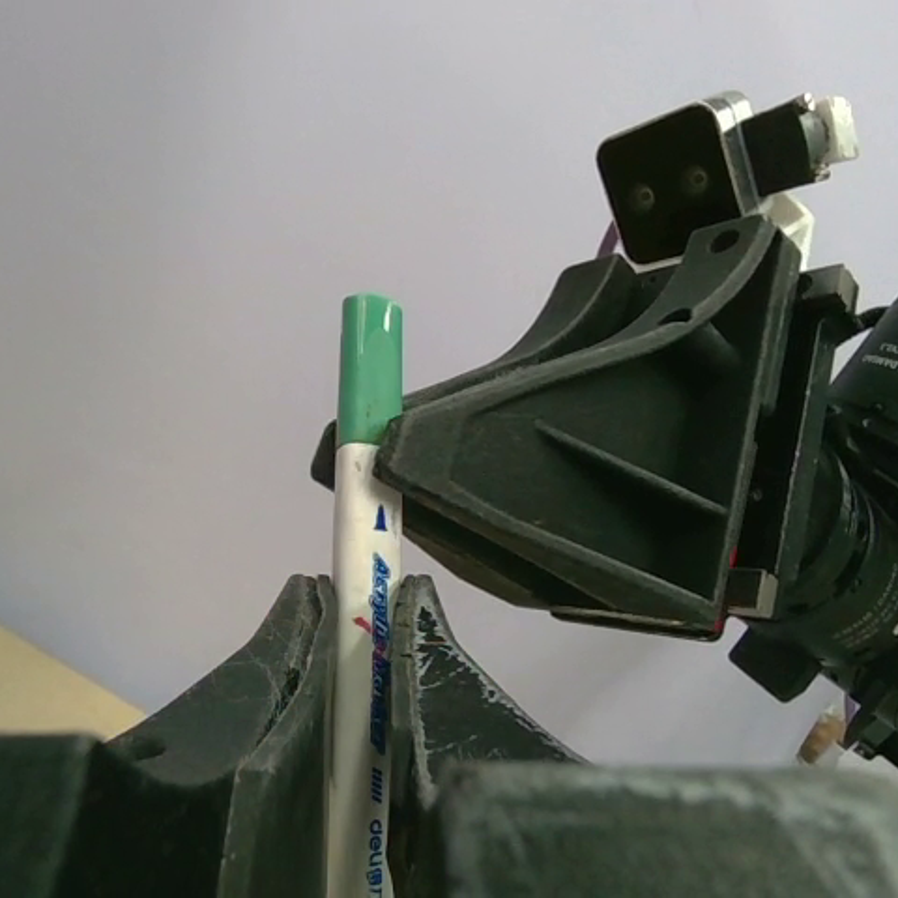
| the green cap_width (cm) | 1.1 |
| distance from camera to the green cap (cm) | 15.2 |
